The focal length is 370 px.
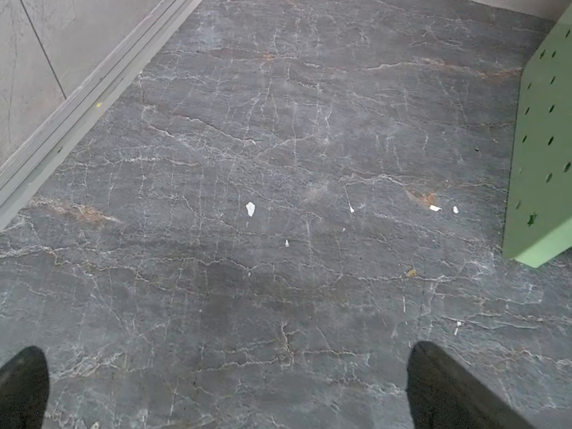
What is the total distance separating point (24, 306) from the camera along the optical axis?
212mm

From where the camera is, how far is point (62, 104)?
1.127 ft

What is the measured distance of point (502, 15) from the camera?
404mm

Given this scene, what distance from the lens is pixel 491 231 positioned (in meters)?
0.279

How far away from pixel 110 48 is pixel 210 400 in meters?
0.361

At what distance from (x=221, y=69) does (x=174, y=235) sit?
0.534ft

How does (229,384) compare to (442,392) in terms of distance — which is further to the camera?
(229,384)

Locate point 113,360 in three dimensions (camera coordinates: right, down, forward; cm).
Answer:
(-10.0, 7.7, 20.7)

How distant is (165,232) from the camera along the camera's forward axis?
24.6cm

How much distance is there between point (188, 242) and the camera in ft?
0.802

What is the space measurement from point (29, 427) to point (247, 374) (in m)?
0.140

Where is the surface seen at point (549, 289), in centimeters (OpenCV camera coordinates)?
(15.8, 4.0, 26.5)

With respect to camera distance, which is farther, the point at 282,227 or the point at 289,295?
the point at 282,227

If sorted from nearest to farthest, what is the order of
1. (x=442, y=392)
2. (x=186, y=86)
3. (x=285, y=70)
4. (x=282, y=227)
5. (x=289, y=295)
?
(x=442, y=392) < (x=289, y=295) < (x=282, y=227) < (x=186, y=86) < (x=285, y=70)

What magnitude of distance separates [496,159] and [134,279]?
0.921 ft

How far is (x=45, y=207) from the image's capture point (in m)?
0.242

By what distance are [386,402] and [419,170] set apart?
15.4 centimetres

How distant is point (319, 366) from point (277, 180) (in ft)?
0.389

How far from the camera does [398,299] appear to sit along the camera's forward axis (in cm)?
24.8

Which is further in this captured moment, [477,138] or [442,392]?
[477,138]

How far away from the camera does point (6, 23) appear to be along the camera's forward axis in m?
0.251

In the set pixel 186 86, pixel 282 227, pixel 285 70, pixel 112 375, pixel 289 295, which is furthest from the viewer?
pixel 285 70

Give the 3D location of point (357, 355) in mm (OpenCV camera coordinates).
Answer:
(37, 72, 229)
